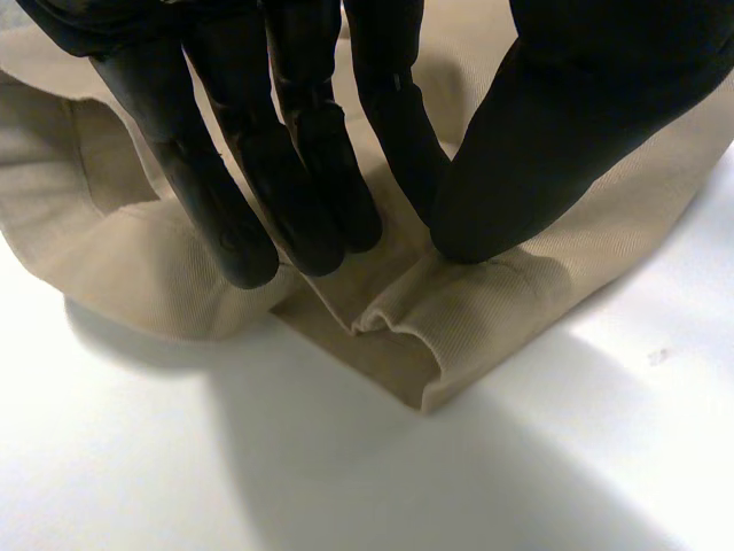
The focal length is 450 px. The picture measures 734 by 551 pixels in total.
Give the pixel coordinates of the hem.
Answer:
[459,333]

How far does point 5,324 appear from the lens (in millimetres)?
353
